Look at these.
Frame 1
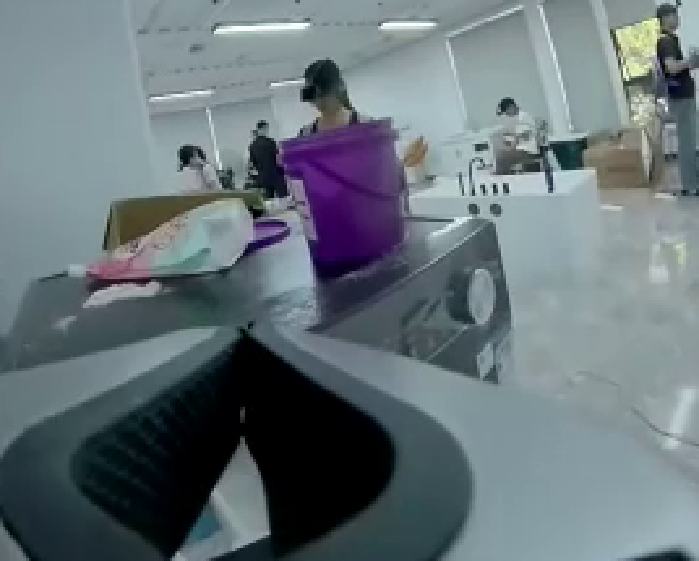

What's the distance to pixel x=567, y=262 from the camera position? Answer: Roughly 264 centimetres.
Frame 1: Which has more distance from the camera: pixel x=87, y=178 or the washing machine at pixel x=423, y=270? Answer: Pixel x=87, y=178.
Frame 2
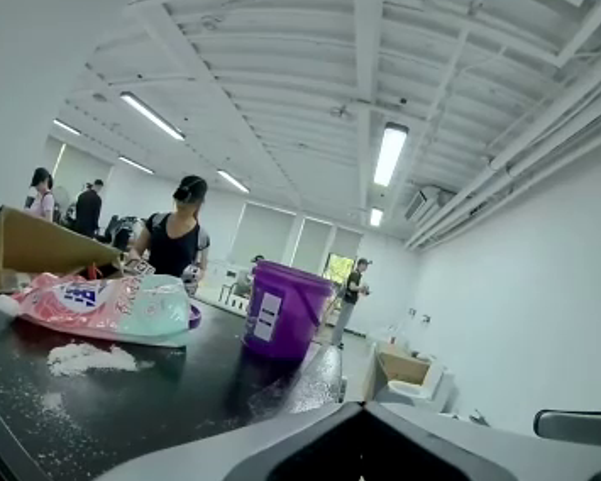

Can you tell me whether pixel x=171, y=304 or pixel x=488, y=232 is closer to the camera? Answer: Pixel x=171, y=304.
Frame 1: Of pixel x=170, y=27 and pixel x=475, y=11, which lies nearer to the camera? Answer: Pixel x=170, y=27.
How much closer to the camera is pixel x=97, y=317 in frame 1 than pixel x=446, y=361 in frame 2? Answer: 200 centimetres.
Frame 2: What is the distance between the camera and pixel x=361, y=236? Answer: Roughly 438 centimetres.
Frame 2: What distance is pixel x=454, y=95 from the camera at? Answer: Roughly 164 centimetres.
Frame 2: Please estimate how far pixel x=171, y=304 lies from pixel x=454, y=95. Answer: Roughly 221 centimetres.
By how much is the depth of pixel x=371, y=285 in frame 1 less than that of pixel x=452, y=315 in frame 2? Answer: 227 centimetres.
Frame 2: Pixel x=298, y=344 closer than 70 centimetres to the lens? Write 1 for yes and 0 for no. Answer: 1
